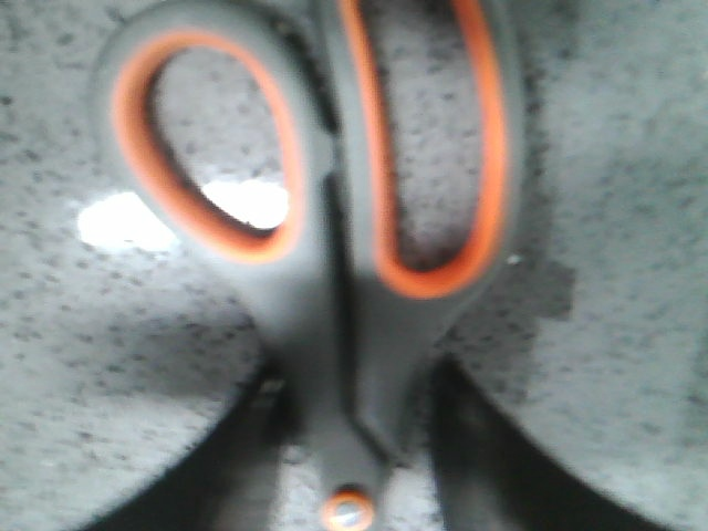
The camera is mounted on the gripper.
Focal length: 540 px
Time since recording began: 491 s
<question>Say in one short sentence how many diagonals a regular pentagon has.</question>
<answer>A regular pentagon has five diagonals.</answer>
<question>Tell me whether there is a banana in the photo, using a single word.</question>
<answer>No</answer>
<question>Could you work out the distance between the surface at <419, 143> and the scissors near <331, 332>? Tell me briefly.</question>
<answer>Somewhere around 4.3 centimeters.</answer>
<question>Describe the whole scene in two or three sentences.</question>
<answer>A pair of scissors with grey and orange handles lies on a speckled grey surface. Dark, blurry gripper fingers reach in from the bottom of the view on either side of the scissors. Bright reflections of light show on the surface near the left handle loop.</answer>
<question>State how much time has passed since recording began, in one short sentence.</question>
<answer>491 seconds have passed since recording began.</answer>
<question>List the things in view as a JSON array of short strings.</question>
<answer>["scissors", "gripper fingers", "speckled grey surface"]</answer>
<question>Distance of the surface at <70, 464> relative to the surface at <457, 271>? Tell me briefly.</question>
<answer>It comes to 10.2 centimeters.</answer>
